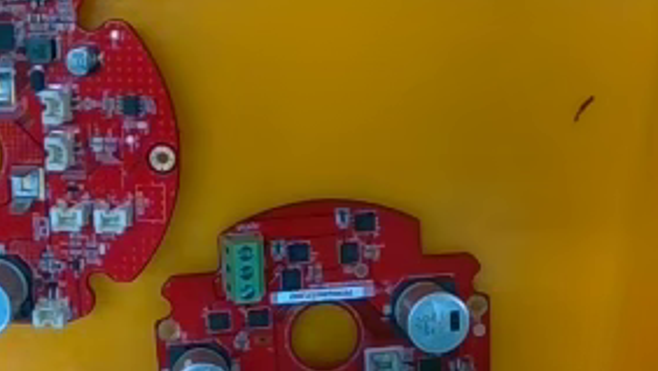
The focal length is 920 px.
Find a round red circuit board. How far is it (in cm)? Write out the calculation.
Location: (421, 346)
Edges: (159, 360), (488, 360)
Size in pixels = 488 - 159 = 329 px
Physical size: about 9.1 cm
Depth = focal length * physical size / size in pixels = 920 * 9.1 / 329 = 25.4 cm
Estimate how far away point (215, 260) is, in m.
0.248
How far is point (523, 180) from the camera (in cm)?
24.4
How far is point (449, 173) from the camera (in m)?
0.242
